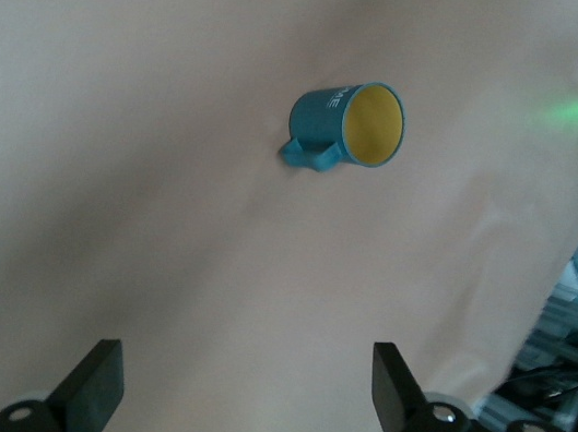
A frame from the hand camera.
Lining the jaws up with the handle requires a translation of 3.1 cm right and 7.4 cm up.
The cup sits 26.5 cm from the gripper's fingertips.
Along where the gripper points, the separation between its tips and the handle is 28.8 cm.
